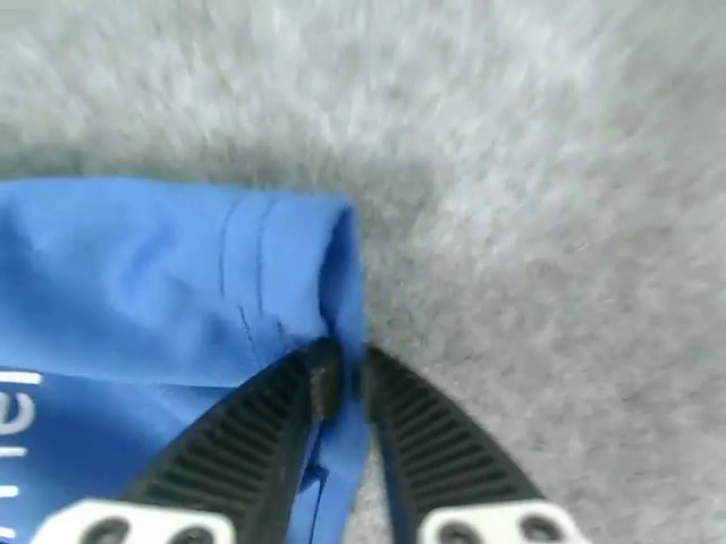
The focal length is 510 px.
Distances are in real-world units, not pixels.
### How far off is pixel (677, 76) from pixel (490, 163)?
53 millimeters

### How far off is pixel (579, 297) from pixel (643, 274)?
19 millimeters

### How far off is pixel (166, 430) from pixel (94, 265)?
45 millimeters

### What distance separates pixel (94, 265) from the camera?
119 millimeters

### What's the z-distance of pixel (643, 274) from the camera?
143 millimeters

